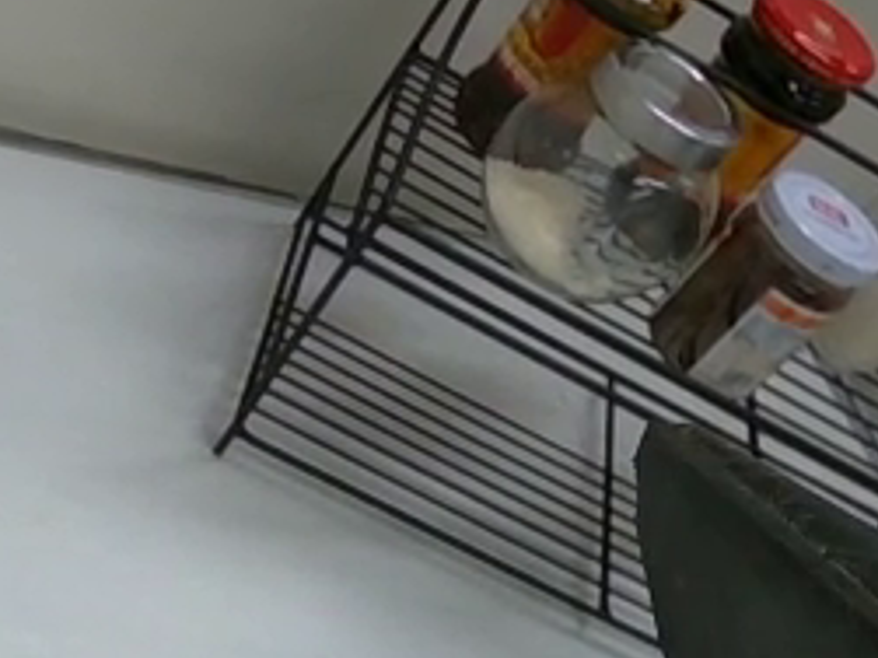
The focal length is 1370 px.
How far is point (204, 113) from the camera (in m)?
0.80
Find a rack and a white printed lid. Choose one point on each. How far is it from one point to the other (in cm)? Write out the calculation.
Rack: pixel (365, 393), depth ≈ 74.3 cm
White printed lid: pixel (816, 225), depth ≈ 58.2 cm
Offset in the image plane ≈ 20.2 cm
Depth offset = 74.3 - 58.2 = 16.1 cm
Total distance = √(offset in the image plane² + depth offset²) = √(20.2² + 16.1²) = 25.8 cm
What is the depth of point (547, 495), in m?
0.76
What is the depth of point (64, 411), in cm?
63.9
